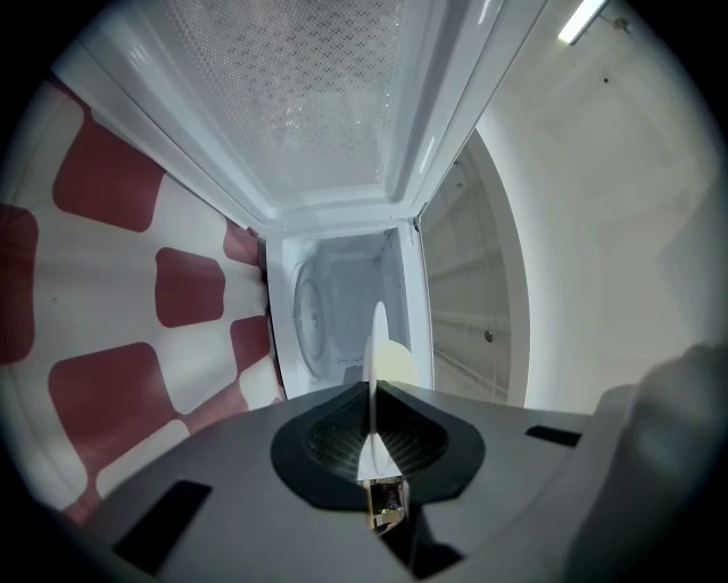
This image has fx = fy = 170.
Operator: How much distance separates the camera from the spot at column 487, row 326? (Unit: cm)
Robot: Looks like 274.1 centimetres.
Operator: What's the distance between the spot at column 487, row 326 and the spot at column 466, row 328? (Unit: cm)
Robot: They're about 65.7 centimetres apart.
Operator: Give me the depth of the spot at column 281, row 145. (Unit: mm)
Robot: It's 102 millimetres away.
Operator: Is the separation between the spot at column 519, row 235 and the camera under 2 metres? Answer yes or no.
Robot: Yes.
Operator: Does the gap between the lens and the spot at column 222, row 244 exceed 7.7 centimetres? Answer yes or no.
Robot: Yes.
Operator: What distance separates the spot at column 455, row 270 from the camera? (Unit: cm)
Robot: Roughly 360.2 centimetres.
